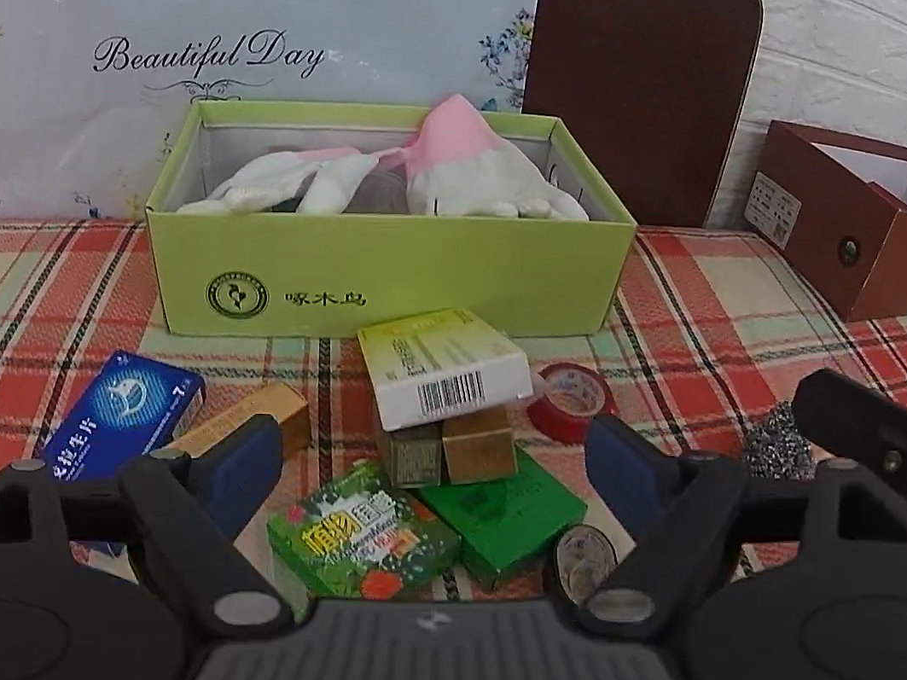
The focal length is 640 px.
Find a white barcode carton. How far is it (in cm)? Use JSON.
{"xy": [434, 379], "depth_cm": 25.8}
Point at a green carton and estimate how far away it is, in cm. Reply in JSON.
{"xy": [259, 271], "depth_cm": 34.3}
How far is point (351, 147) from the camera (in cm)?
46.4
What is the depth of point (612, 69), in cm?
48.0
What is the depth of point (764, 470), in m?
0.293
